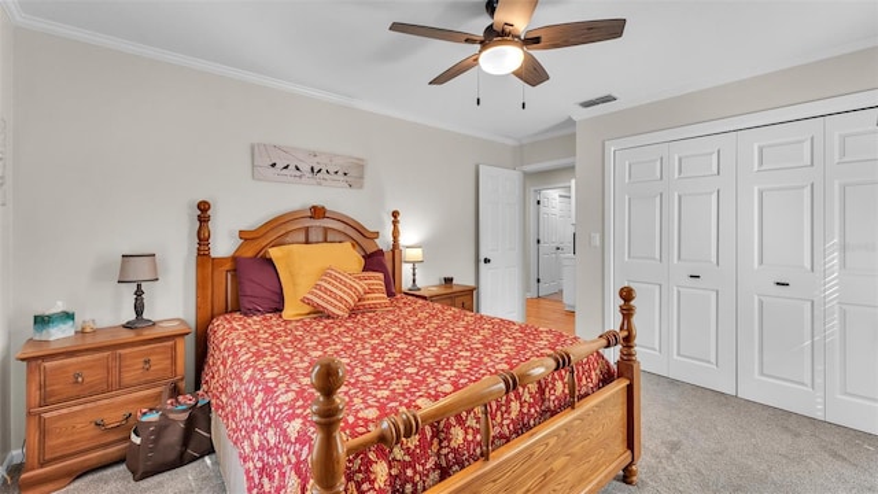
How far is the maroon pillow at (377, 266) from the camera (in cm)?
321.5
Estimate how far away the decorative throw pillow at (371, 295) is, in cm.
280.9
